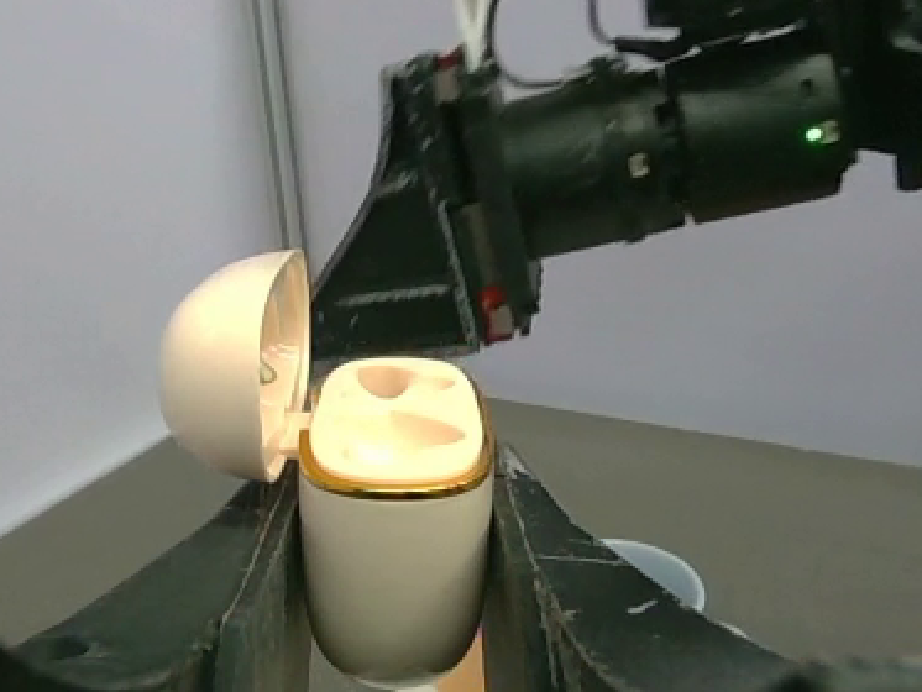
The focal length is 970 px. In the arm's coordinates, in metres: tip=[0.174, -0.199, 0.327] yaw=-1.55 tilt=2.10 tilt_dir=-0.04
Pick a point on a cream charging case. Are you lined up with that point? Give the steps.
Cream charging case: pixel (391, 441)
Spot straight below the gripper: below the picture
Gap right in the picture ≈ 0.002 m
Gap up in the picture ≈ -0.024 m (measured parallel to the ground, though from here the point appears above the landing spot)
Picture right, in the arm's axes = (cos(yaw), sin(yaw)) = (cos(-1.55), sin(-1.55)) = (0.021, -1.000)
Picture up, in the arm's axes = (-sin(yaw), cos(yaw)) = (1.000, 0.021)
Move = gap right × picture right + gap up × picture up = 0.002 × (0.021, -1.000) + (-0.024) × (1.000, 0.021) = (-0.024, -0.003) m
Goal = tip + move = (0.174, -0.199) + (-0.024, -0.003) = (0.150, -0.202) m
Length of the move = √((-0.024)² + (-0.003)²) = 0.024 m
Lined up (within 0.02 m)? 0.024 ≥ 0.02, so no
